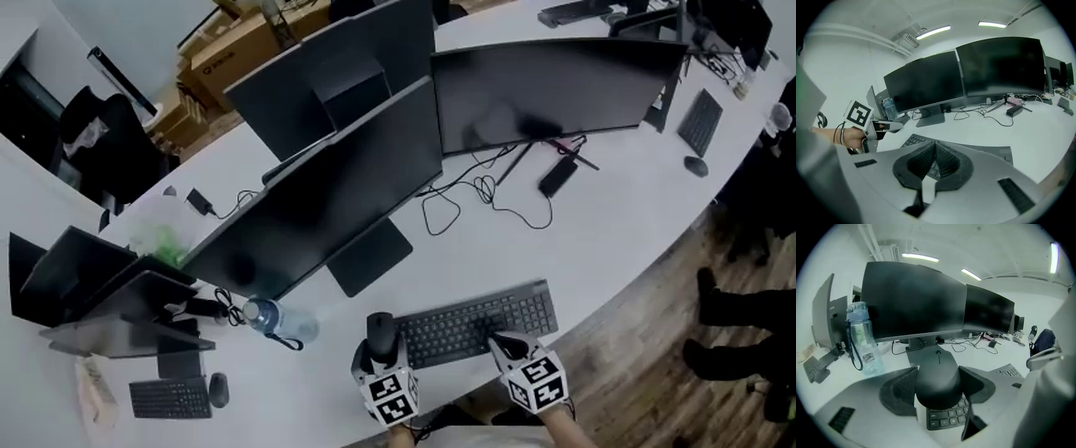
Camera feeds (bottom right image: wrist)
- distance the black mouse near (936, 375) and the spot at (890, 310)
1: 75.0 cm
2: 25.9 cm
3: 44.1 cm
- 2
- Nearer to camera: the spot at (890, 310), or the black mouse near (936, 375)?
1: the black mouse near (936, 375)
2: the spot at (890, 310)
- 1
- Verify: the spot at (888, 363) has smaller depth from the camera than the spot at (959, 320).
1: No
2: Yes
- 2
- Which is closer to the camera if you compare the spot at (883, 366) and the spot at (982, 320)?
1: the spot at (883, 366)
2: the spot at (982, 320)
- 1
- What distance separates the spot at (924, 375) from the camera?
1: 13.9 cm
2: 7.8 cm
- 2
